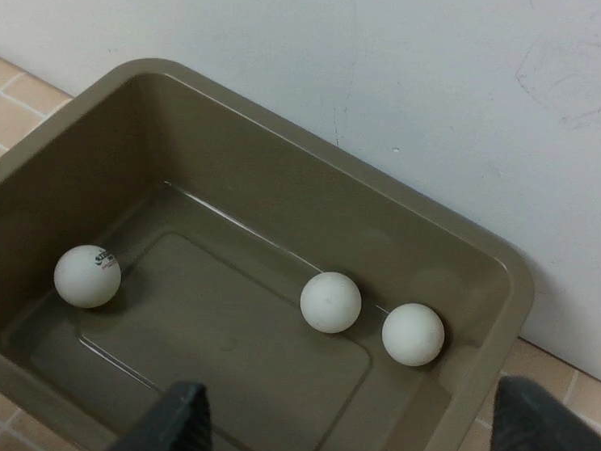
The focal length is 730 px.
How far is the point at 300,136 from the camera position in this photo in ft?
1.555

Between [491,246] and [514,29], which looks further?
[491,246]

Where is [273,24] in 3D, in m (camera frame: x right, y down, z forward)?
(-0.016, -0.119, 0.438)

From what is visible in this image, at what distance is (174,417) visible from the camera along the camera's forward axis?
101 mm

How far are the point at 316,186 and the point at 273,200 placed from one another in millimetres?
44

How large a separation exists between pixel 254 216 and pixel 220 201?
1.20 inches

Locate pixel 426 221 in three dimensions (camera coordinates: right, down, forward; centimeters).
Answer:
(7.8, -0.3, 44.8)

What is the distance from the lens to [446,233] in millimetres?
446

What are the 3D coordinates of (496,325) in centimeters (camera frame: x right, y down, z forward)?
(11.1, 5.7, 41.1)

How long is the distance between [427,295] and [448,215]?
0.065m

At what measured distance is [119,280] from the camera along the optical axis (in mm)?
498

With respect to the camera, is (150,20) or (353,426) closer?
(353,426)

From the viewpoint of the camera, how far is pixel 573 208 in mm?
409

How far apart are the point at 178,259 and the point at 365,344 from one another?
0.479ft

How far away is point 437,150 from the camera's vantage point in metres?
0.436

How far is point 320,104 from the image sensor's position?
1.525 feet

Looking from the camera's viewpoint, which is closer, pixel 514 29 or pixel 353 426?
pixel 514 29

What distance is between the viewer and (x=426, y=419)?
405 millimetres

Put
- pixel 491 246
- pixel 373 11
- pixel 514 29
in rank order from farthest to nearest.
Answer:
pixel 491 246 > pixel 373 11 > pixel 514 29

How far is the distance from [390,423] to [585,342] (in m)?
0.143

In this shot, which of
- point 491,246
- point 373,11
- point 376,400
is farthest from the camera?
point 376,400

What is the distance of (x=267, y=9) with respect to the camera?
1.418 ft

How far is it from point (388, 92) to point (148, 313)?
0.217 meters
